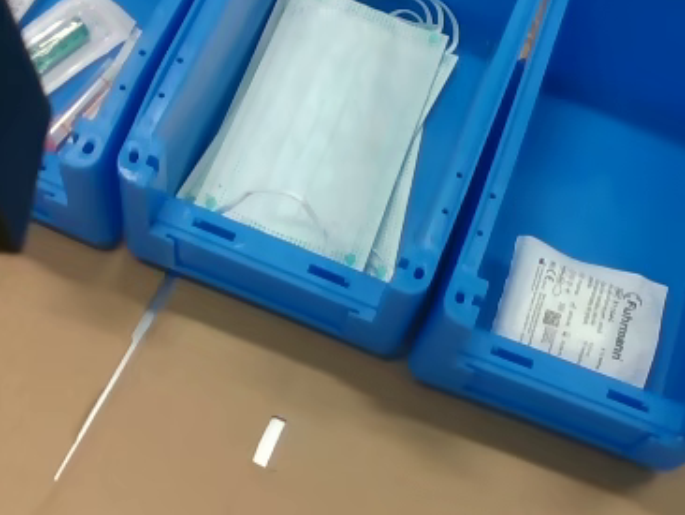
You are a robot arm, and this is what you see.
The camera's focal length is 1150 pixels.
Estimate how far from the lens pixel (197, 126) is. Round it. Roughly 0.60 meters.
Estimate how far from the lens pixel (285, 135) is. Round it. Roughly 0.63 meters.
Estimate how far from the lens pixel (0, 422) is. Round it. Roughly 0.55 meters.
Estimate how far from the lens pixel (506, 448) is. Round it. Roughly 0.59 meters.
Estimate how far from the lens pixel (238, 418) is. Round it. Roughly 0.58 meters.
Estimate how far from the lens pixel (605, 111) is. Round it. Roughly 0.69 meters.
